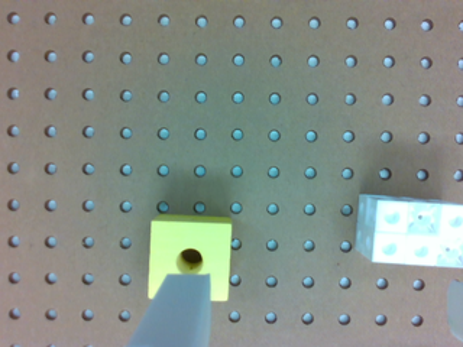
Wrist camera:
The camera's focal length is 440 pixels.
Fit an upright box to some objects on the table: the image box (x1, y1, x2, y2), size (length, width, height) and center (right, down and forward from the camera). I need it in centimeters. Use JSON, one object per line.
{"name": "yellow block", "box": [148, 214, 232, 301], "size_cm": [4.9, 4.9, 3.1], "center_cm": [-2.6, 5.1, 28.7]}

